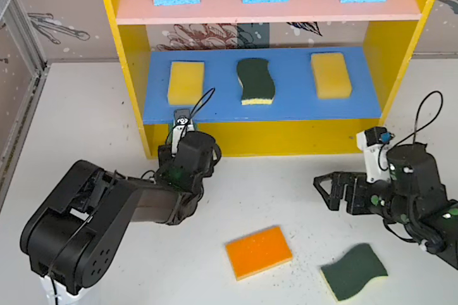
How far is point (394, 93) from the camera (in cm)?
88.6
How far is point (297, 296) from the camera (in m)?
0.847
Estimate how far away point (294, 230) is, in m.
0.926
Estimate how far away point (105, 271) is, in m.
0.546
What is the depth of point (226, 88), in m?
0.965
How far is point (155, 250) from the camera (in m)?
0.897
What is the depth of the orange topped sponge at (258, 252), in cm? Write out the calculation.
True span ~ 11.7 cm
Edges: (229, 263), (286, 241)
Span in the image = sqrt((286 - 229)**2 + (263 - 241)**2) = 61 px
Focal length ~ 460 px
Distance from the camera = focal length * true span / span in the image = 460 * 11.7 / 61 = 88.2 cm
